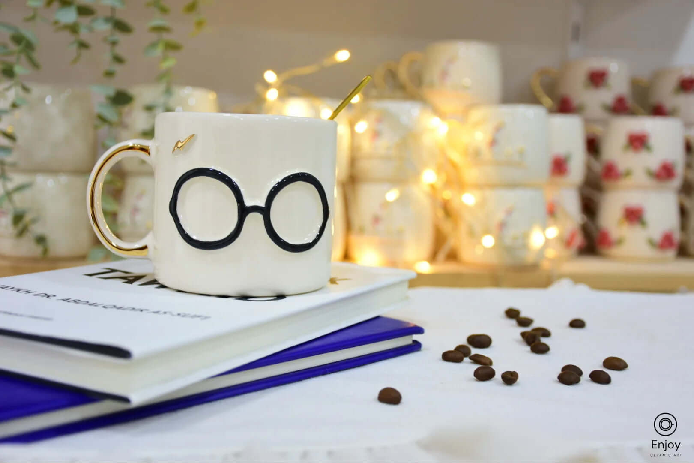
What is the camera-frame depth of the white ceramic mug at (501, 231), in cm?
100.2
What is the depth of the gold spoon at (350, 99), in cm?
46.0
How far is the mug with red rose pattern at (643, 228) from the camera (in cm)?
113.3
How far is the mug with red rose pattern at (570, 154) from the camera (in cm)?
109.1
